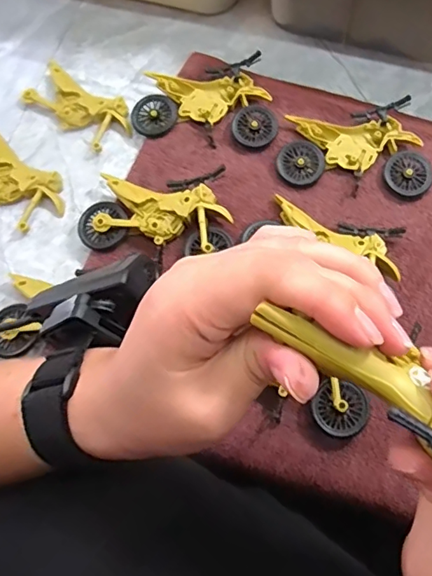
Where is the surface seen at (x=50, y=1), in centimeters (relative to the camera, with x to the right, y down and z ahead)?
(-15.8, -27.5, 46.7)

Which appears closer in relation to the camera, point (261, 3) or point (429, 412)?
point (429, 412)

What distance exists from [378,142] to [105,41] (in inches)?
10.39

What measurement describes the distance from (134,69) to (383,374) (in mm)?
373

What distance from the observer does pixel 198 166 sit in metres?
0.41

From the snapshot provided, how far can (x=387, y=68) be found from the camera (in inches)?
16.51

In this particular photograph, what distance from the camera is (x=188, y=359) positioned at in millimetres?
185

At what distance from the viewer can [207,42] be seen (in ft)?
1.45

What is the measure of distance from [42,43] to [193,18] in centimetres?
14.1

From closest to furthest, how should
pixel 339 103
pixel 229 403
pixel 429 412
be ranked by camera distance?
pixel 429 412 < pixel 229 403 < pixel 339 103

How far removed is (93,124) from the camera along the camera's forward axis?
0.42 metres

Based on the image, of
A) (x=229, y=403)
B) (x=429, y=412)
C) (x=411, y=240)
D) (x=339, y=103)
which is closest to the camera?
(x=429, y=412)

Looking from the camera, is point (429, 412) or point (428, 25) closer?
point (429, 412)

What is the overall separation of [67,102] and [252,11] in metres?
0.19

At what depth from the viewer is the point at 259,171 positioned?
40.1cm

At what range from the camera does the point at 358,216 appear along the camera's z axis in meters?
0.38

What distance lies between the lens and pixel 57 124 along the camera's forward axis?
1.403 feet

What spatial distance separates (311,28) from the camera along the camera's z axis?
0.42m

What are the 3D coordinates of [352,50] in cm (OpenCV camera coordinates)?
(12.2, -21.3, 42.3)

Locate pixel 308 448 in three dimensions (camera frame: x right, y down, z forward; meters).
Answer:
(0.062, 0.103, 0.341)

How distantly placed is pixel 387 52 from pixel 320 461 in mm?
341
